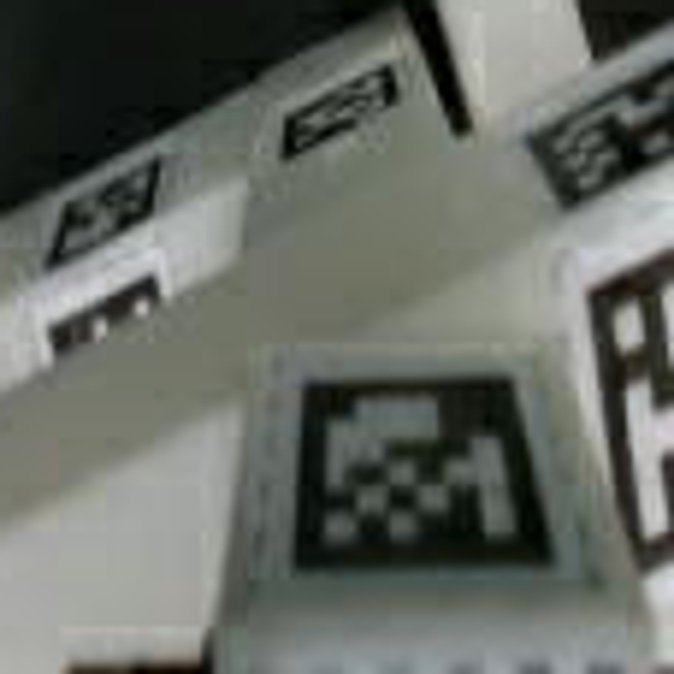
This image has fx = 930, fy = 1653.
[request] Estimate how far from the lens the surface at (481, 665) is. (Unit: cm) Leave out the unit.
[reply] 6.3
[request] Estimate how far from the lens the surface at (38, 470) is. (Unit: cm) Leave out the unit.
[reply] 10.3
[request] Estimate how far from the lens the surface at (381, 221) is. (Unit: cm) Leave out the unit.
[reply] 11.1
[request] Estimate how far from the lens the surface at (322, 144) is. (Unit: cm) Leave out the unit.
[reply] 14.5
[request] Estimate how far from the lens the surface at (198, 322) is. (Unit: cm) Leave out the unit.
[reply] 11.1
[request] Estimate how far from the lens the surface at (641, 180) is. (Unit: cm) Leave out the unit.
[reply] 9.4
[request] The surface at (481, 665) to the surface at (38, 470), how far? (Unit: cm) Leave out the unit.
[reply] 5.9
